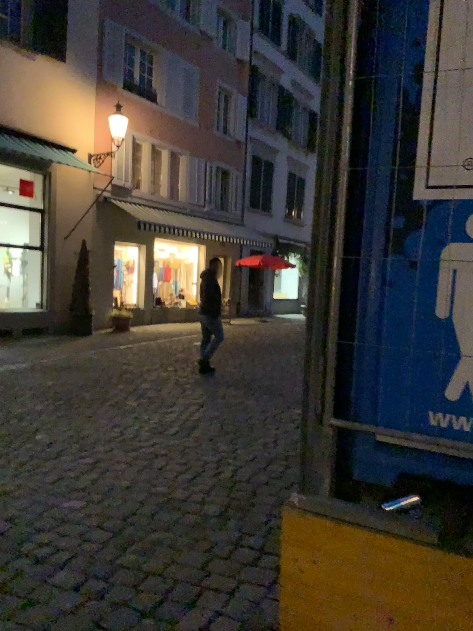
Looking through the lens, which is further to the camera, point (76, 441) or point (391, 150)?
point (76, 441)

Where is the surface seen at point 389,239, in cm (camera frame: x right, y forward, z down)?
(54, 185, -25)

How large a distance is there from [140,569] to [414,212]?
1.97 meters

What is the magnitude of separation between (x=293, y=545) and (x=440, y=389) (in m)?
0.76

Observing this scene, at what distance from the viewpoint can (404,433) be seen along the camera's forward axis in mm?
1834

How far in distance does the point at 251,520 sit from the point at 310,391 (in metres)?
1.32

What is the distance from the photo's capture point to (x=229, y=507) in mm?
3047

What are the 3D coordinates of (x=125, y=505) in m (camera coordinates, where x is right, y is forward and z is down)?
(-0.65, 3.11, 1.17)

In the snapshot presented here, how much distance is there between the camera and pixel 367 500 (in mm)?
1913

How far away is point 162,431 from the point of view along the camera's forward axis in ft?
14.9

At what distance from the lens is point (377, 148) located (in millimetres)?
1883

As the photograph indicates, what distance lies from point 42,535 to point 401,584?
75.6 inches

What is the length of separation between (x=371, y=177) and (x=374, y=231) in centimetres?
20

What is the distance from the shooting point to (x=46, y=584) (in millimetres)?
2314

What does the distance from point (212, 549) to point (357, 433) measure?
3.79ft

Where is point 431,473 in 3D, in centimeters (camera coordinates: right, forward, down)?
(67, 179, 56)

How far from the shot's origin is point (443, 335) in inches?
69.3

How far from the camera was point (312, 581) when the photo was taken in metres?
1.85

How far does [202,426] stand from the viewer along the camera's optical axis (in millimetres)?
4684
